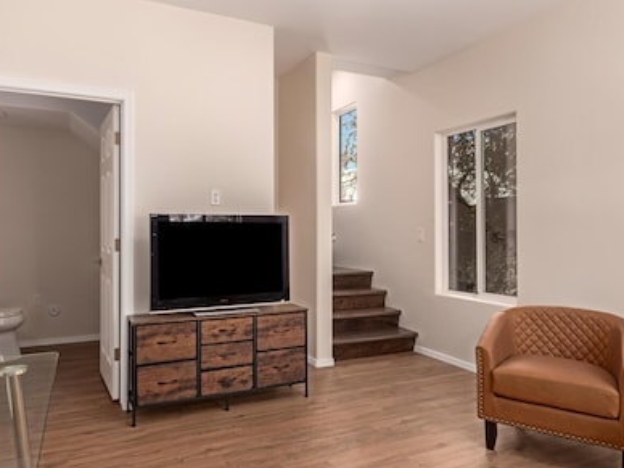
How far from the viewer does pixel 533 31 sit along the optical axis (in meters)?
3.71

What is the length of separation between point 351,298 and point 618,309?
246 centimetres

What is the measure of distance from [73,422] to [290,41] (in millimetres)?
3375

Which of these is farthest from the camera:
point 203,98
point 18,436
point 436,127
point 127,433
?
point 436,127

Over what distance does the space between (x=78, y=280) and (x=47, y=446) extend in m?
2.88

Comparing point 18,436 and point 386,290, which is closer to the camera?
point 18,436

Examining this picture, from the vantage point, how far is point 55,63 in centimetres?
302

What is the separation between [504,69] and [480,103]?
340 millimetres

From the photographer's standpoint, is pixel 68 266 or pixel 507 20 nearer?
pixel 507 20

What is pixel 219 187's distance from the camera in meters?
3.62

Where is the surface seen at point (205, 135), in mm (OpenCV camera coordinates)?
(-823, -755, 3554)

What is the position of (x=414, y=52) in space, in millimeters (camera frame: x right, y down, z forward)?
(944, -1704, 4393)

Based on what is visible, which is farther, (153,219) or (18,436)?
(153,219)

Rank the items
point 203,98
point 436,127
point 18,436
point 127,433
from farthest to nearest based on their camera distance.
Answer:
point 436,127, point 203,98, point 127,433, point 18,436

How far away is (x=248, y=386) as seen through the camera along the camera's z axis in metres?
3.35

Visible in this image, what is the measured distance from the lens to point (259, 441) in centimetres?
285

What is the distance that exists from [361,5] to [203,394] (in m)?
2.95

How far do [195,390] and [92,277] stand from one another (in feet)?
9.35

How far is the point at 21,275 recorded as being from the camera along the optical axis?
499 centimetres

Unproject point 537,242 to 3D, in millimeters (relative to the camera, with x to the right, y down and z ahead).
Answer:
(1760, 54, 3794)

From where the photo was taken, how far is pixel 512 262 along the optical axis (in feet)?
13.6

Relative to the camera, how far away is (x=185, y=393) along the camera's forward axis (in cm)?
314

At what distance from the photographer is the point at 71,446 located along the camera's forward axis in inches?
108
